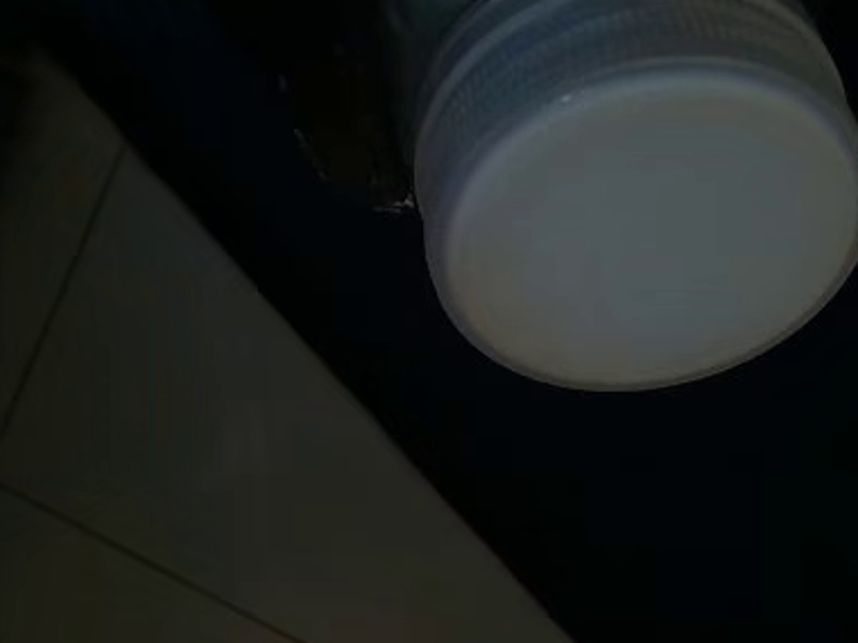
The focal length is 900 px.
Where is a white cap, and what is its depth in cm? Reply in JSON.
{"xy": [644, 179], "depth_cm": 6.2}
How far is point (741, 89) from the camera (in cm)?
5.9
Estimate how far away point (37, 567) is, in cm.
77.5
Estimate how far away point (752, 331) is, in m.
0.075
